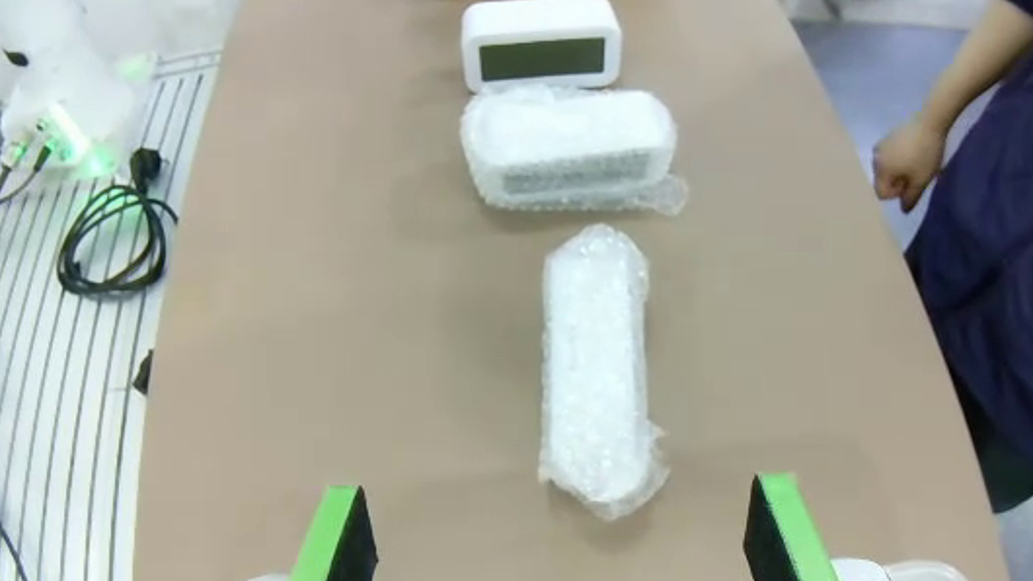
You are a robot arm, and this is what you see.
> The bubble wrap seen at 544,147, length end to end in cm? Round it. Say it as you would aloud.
fifteen centimetres
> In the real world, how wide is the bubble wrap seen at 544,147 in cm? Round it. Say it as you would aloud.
ten centimetres
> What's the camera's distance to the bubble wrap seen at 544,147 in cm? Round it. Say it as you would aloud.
forty-nine centimetres
